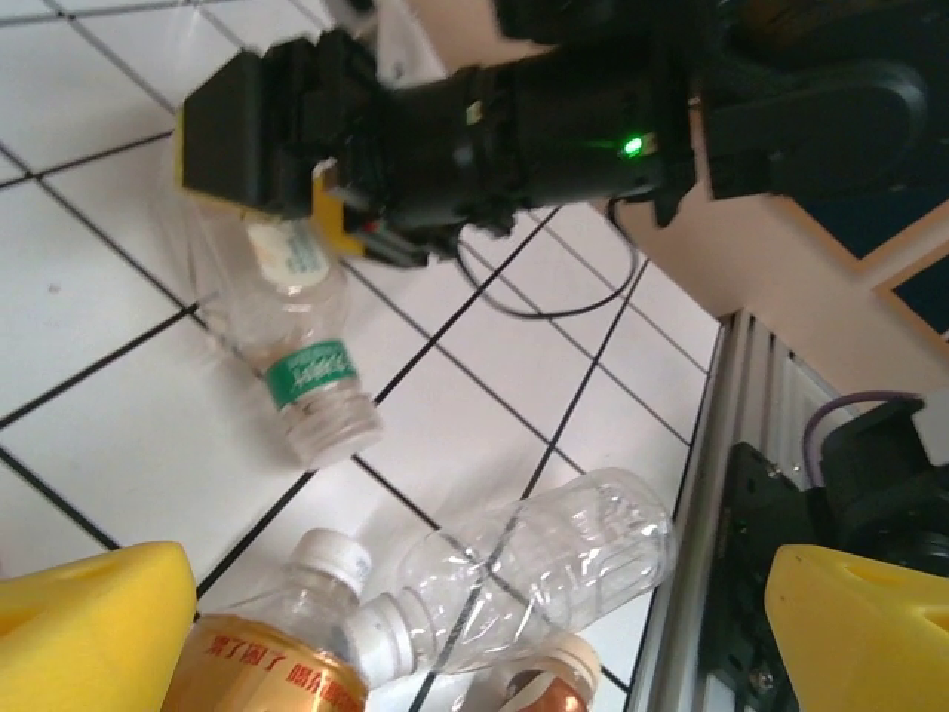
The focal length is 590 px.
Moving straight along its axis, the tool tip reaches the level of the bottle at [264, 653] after 4.7 cm.
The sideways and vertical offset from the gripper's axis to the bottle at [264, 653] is 6.3 cm left and 8.3 cm down.
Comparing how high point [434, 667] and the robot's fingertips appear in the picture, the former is lower.
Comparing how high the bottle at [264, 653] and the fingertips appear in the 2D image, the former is lower.
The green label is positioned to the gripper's left.
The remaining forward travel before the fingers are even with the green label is 16.0 cm.
